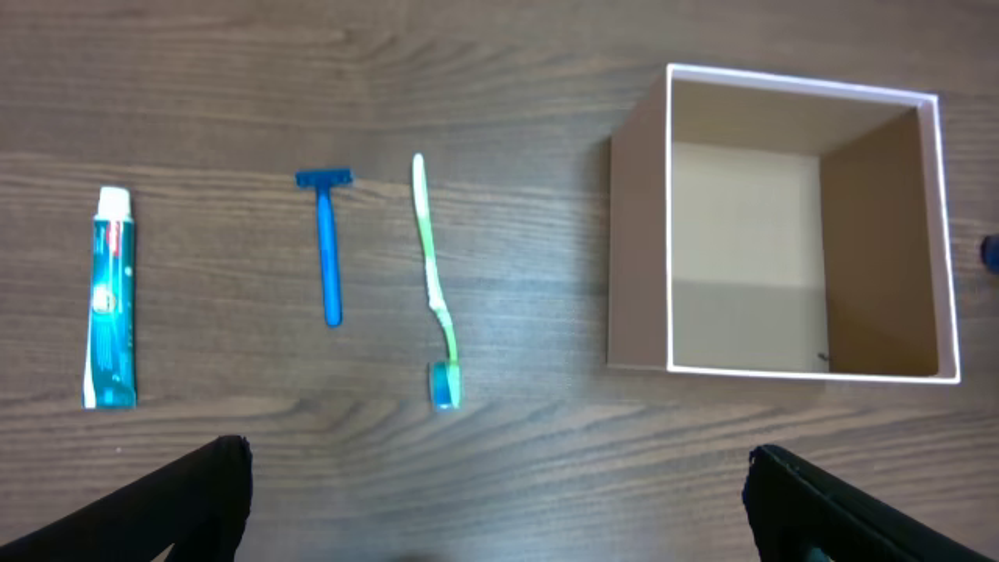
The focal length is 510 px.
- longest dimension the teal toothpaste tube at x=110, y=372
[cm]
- About 14.7 centimeters
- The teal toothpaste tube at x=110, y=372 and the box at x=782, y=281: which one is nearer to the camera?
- The teal toothpaste tube
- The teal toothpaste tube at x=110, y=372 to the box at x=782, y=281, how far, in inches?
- About 19.6 inches
